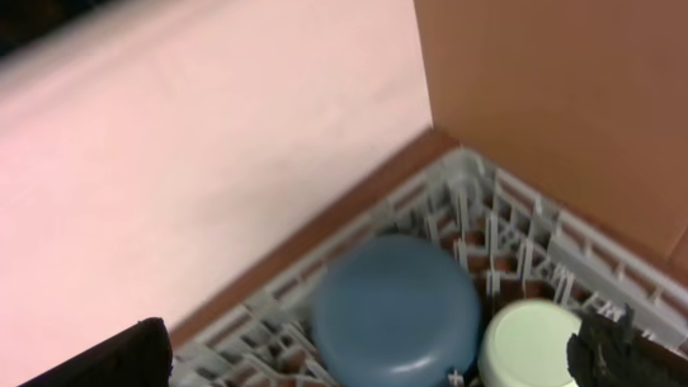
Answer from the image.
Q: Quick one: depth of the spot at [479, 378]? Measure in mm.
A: Roughly 445 mm.
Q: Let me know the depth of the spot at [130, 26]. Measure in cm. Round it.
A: It's roughly 41 cm from the lens.
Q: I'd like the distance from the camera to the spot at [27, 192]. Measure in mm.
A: Maybe 419 mm.
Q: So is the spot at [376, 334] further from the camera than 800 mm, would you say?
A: no
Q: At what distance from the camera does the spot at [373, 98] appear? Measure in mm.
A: The spot at [373, 98] sits about 625 mm away.
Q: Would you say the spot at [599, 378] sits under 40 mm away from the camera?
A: no
